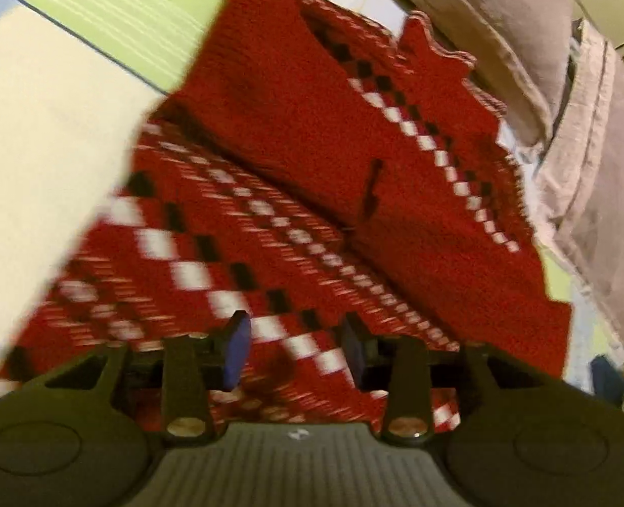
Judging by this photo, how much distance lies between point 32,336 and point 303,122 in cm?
17.9

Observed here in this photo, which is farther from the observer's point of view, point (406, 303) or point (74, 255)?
point (406, 303)

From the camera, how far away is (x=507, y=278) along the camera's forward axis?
0.311 meters

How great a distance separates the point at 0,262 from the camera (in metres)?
0.112

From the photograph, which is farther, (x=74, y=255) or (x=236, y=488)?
(x=74, y=255)

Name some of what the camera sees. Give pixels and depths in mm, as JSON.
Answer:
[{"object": "red knitted sweater", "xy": [305, 148], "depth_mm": 209}, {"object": "bedsheet", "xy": [2, 148], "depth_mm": 121}]

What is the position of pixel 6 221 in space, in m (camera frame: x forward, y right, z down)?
(0.117, -0.125, -0.010)

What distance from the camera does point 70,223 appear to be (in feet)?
0.443

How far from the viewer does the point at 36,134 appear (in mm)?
132

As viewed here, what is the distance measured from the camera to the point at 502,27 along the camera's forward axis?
35.4 centimetres

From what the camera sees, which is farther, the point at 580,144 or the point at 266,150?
the point at 580,144

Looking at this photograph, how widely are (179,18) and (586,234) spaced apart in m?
0.576

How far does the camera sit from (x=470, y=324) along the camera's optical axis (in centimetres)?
26.9

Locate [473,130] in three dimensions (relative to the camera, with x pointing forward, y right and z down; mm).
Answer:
(339, 162, -120)

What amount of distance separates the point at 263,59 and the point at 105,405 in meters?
0.204

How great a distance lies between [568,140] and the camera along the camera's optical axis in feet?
1.568

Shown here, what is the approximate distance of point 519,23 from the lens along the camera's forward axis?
1.141 feet

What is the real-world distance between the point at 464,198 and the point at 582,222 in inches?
12.33
